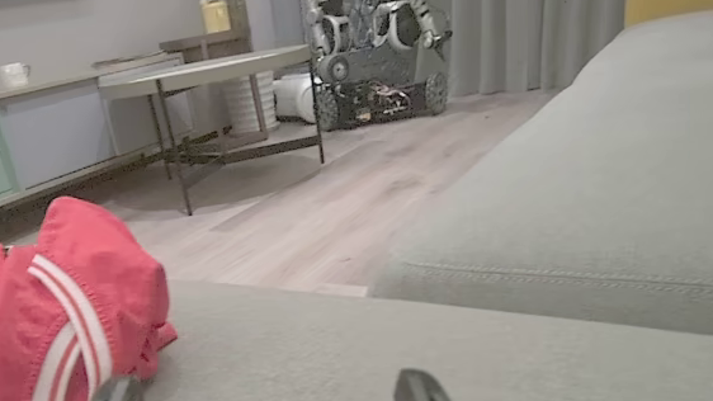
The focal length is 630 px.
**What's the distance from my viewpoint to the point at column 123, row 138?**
It's about 266.0 centimetres away.

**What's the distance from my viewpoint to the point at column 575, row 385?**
It's about 31.9 centimetres away.

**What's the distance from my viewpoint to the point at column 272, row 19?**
It's about 415.1 centimetres away.

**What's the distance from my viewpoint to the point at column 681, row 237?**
It's about 56.5 centimetres away.

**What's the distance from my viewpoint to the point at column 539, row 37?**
It's about 366.8 centimetres away.

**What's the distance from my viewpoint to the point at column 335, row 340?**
It's about 39.7 centimetres away.

